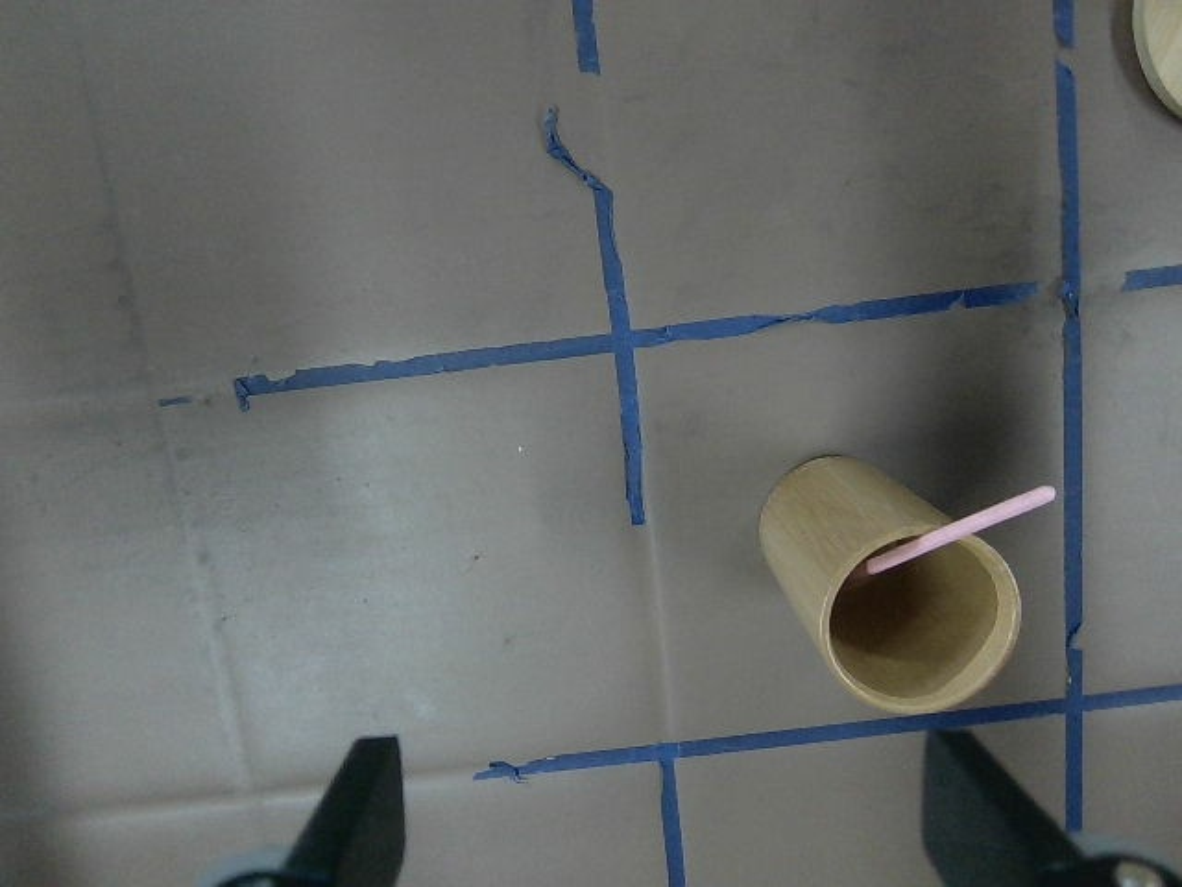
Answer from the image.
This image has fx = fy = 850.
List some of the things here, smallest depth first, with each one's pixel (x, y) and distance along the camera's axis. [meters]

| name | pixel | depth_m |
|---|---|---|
| pink stick | [1014, 507] | 0.367 |
| wooden cylindrical cup | [928, 632] | 0.396 |

